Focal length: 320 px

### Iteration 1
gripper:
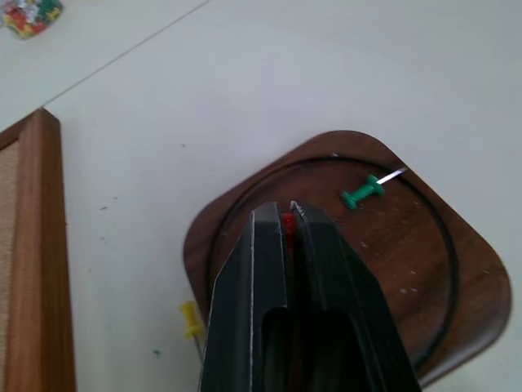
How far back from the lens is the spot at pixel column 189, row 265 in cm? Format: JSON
{"answer_cm": 13.8}

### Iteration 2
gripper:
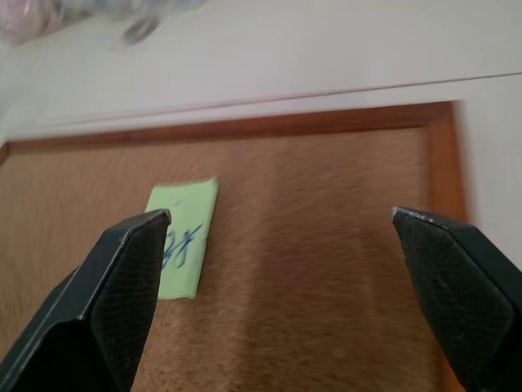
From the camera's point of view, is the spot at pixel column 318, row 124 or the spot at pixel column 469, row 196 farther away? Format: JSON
{"answer": "spot at pixel column 318, row 124"}
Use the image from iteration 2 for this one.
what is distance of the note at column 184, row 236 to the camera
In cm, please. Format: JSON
{"answer_cm": 18.1}
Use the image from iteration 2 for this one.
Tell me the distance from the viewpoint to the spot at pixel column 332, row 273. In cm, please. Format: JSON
{"answer_cm": 13.9}
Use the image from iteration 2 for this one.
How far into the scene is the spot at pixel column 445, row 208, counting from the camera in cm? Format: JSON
{"answer_cm": 14.0}
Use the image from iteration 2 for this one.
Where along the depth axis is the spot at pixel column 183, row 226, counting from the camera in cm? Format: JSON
{"answer_cm": 18.6}
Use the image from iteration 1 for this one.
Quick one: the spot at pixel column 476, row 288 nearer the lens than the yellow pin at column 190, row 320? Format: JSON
{"answer": true}
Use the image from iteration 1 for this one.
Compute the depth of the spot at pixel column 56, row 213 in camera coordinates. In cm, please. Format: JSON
{"answer_cm": 18.4}
